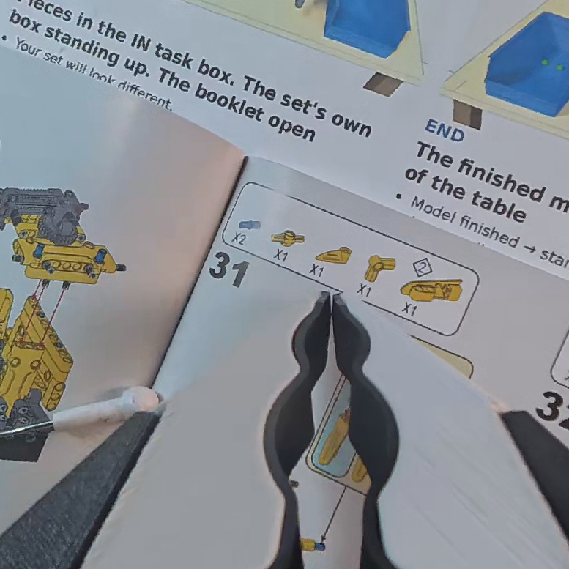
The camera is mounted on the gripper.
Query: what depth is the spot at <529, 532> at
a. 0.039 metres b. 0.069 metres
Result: b. 0.069 metres
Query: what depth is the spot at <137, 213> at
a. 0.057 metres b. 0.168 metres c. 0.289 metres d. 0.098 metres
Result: b. 0.168 metres
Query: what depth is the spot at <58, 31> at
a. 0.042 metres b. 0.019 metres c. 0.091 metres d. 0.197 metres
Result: d. 0.197 metres
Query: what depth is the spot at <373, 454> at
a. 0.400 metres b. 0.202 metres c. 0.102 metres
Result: c. 0.102 metres
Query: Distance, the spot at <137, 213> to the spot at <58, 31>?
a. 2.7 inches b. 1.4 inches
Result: a. 2.7 inches
